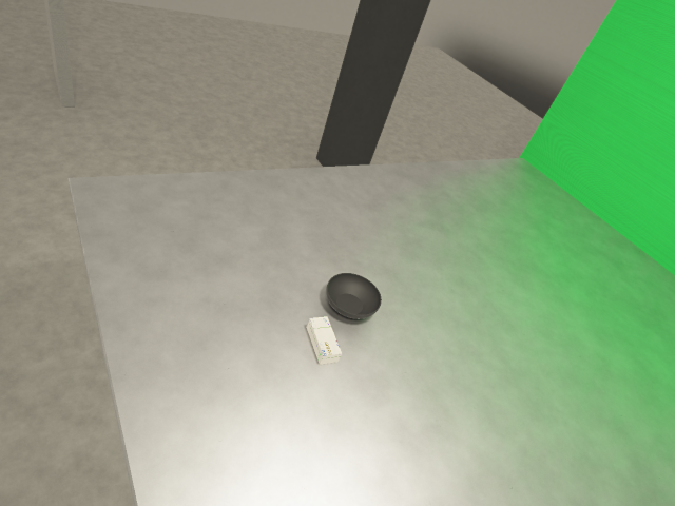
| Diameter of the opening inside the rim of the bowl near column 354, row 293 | 9 centimeters |
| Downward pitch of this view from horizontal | 39° |
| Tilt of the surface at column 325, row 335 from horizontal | 0° |
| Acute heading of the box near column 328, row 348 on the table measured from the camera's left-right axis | 70° |
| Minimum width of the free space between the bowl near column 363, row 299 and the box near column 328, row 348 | 2 centimeters |
